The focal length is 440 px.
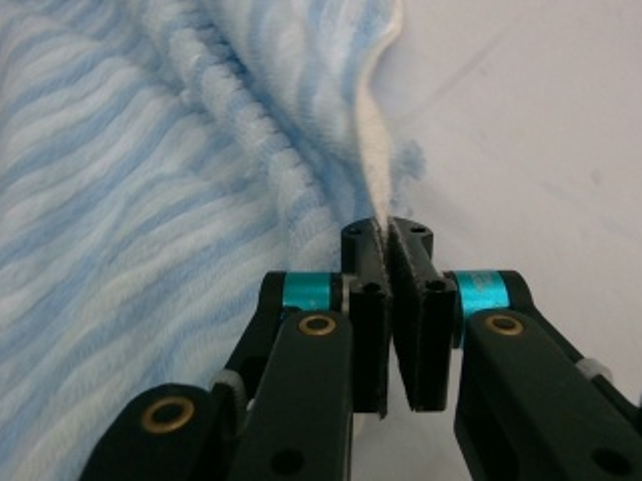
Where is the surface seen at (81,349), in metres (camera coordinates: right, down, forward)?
(-0.058, 0.027, 0.107)

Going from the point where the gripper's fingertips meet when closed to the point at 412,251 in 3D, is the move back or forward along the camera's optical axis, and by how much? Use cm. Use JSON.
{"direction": "back", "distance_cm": 2.5}

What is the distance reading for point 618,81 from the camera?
0.483 feet

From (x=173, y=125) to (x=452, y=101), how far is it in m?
0.10

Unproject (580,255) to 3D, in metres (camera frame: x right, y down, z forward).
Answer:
(0.075, 0.004, 0.123)

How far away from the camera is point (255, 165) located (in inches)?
5.19

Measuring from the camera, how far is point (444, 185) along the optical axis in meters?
0.14

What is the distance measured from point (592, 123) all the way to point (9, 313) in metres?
0.18

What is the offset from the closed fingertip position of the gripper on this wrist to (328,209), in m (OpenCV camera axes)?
(-0.011, -0.017, 0.008)

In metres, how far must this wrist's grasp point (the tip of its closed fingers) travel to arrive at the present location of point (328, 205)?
0.02

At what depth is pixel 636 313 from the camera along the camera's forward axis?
11.4cm

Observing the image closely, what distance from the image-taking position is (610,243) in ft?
0.40

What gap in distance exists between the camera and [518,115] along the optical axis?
147 mm

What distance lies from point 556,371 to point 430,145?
0.10 meters

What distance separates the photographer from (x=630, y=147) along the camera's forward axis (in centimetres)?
13.6

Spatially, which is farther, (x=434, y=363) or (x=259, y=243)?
(x=259, y=243)

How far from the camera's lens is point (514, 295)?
7.7 cm

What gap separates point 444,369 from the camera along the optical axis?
78 millimetres

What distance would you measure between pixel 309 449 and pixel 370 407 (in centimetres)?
3.6

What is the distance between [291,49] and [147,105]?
5.6cm

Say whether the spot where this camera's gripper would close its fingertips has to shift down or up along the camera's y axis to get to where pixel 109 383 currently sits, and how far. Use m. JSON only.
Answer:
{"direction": "down", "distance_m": 0.025}

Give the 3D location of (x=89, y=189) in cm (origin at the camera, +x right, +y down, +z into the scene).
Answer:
(-7.4, -1.6, 14.1)

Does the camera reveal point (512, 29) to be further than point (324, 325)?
Yes

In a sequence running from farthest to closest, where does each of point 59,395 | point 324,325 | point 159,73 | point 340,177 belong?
point 159,73
point 340,177
point 59,395
point 324,325

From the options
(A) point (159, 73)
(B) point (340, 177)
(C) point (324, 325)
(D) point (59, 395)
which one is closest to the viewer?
(C) point (324, 325)

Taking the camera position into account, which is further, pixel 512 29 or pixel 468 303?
pixel 512 29
